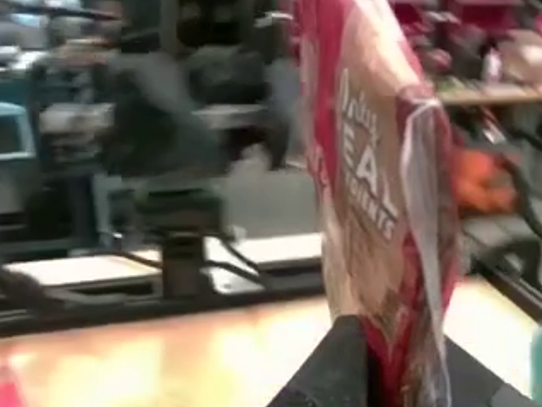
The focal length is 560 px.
1. please estimate depth for the surface at (84, 358)
around 20.8 inches
2. Depth of the surface at (382, 26) from the viewer?
around 3.2 inches
3. Which has more distance from the camera: the surface at (211, 219) or the surface at (496, 70)?
the surface at (496, 70)
4. What is the depth value of the surface at (377, 100)?
around 3.0 inches
5. Could you estimate how far the surface at (524, 14) is from the camera?
around 142.9 inches
6. Checking: how far is the surface at (269, 342) from my camera right now?
around 21.3 inches
